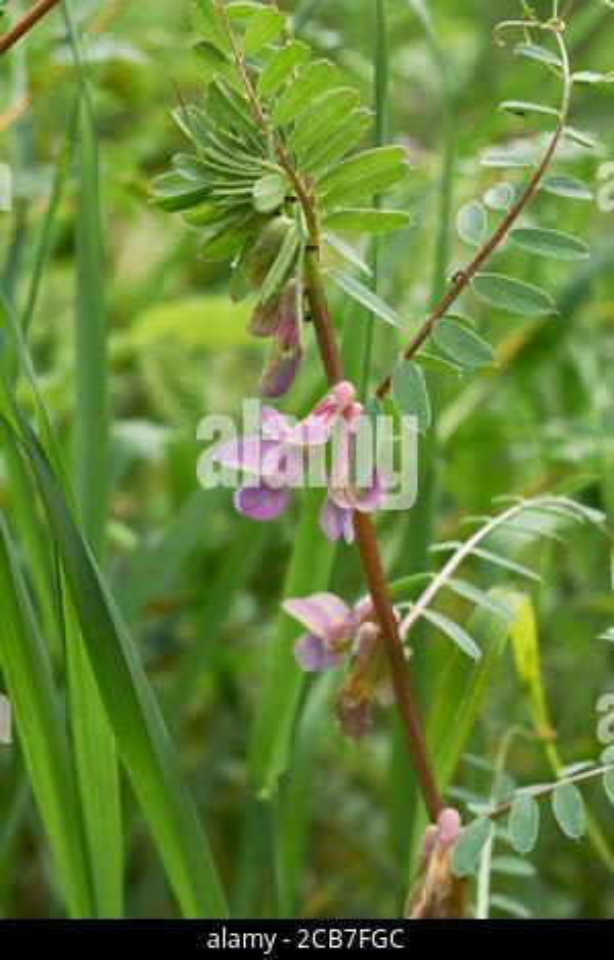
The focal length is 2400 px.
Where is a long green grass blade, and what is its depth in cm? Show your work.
Location: (95, 766)
Opposite edges: (62, 574), (111, 918)
Apparent size = √((111 - 62)² + (918 - 574)²) = 347 px
Physical size ≈ 5.7 cm
Distance = focal length · physical size / apparent size = 2400 · 5.7 / 347 = 39.4 cm
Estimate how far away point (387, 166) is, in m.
0.342
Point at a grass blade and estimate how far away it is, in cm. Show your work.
Location: (132, 709)
Opposite edges: (17, 410), (209, 913)
Apparent size = √((209 - 17)² + (913 - 410)²) = 538 px
Physical size ≈ 8.3 cm
Distance = focal length · physical size / apparent size = 2400 · 8.3 / 538 = 37.0 cm
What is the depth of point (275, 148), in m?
0.343
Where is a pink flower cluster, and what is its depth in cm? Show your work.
Location: (293, 461)
Opposite edges: (220, 463), (375, 471)
Apparent size = √((375 - 220)² + (471 - 463)²) = 155 px
Physical size ≈ 2.2 cm
Distance = focal length · physical size / apparent size = 2400 · 2.2 / 155 = 34.1 cm
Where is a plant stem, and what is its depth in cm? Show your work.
Location: (375, 563)
Opposite edges: (310, 240), (432, 817)
Apparent size = √((432 - 310)² + (817 - 240)²) = 590 px
Physical size ≈ 8.6 cm
Distance = focal length · physical size / apparent size = 2400 · 8.6 / 590 = 35.0 cm
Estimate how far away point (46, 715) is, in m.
0.380
